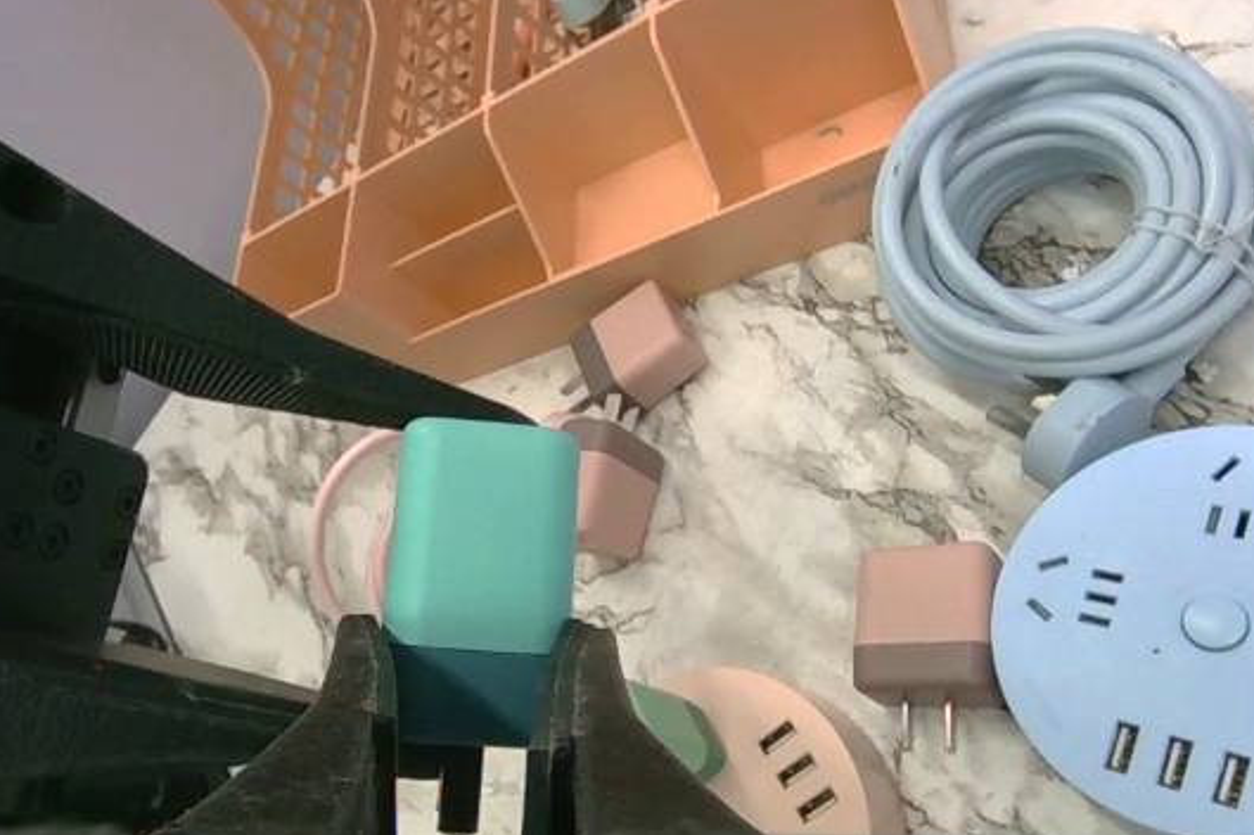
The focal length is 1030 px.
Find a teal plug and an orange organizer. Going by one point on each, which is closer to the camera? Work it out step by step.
Teal plug: at (477, 584), depth ≈ 14.1 cm
Orange organizer: at (513, 164), depth ≈ 42.7 cm
Comparison: 14.1 < 42.7
Closer: teal plug
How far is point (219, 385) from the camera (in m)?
0.165
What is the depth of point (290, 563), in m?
0.550
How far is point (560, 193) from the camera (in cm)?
45.2
